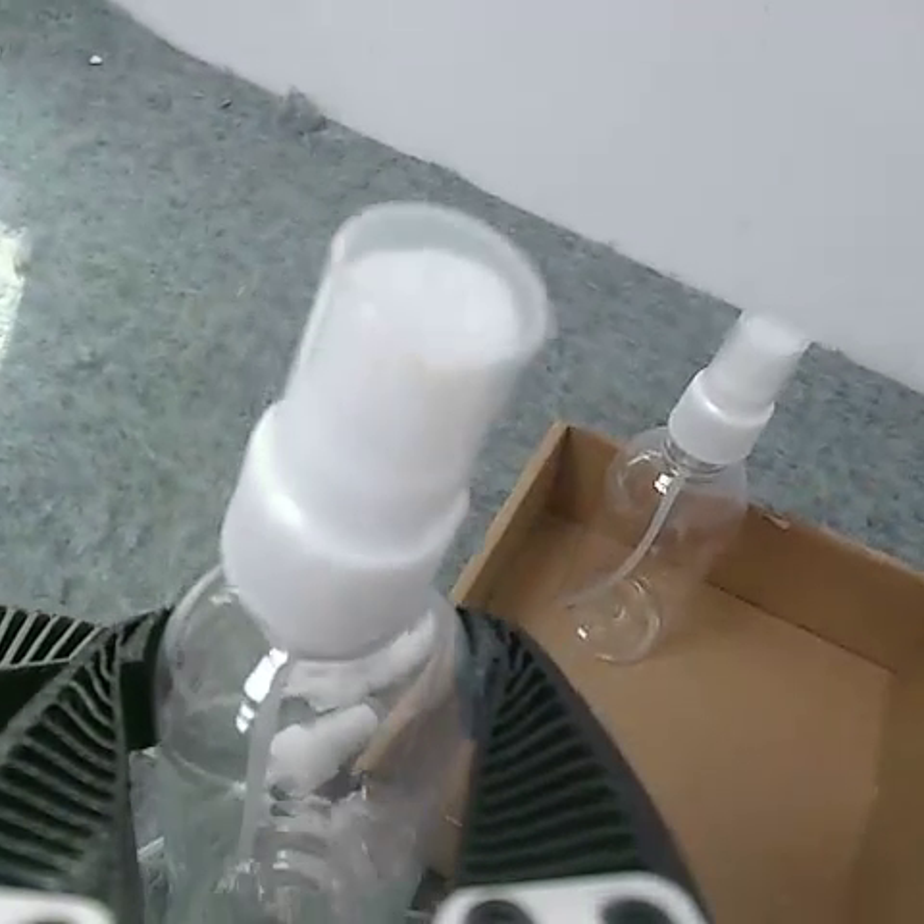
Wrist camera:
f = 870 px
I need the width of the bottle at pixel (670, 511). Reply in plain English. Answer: The real width of the bottle at pixel (670, 511) is roughly 3.8 cm.
